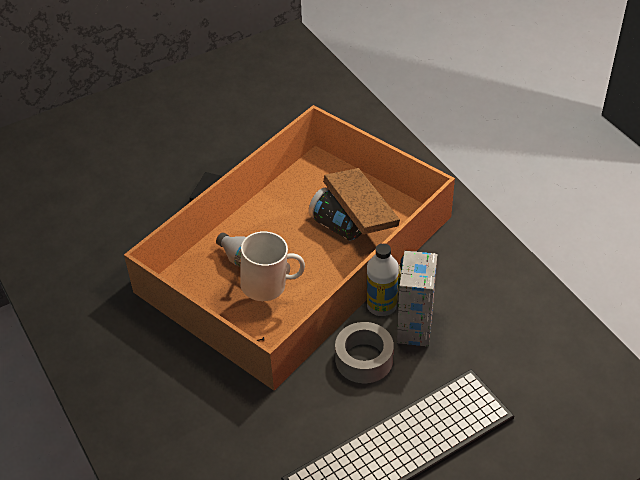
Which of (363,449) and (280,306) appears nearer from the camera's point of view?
(363,449)

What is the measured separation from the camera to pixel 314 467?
1.846 m

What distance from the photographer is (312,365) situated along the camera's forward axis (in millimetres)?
2021

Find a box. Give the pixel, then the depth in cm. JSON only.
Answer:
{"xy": [361, 201], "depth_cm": 218.3}

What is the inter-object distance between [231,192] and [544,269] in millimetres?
703

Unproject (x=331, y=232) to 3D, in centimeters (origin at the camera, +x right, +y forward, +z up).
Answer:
(2.6, 226.1, 1.7)

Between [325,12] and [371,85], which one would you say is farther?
[325,12]

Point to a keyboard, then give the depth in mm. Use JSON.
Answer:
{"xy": [414, 435], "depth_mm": 1886}

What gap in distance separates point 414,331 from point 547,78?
1.831 meters

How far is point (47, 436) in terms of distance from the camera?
2.633 meters

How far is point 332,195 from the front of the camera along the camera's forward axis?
87.61 inches

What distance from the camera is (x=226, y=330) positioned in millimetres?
1962

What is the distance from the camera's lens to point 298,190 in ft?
7.725

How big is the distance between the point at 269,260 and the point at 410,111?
4.978ft

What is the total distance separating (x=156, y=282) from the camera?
2048mm

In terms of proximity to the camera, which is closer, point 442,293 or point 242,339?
point 242,339

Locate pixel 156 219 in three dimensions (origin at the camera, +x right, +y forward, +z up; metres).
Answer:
(-0.371, 2.308, 0.046)

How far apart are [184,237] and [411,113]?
1461mm

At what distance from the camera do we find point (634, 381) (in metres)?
1.974
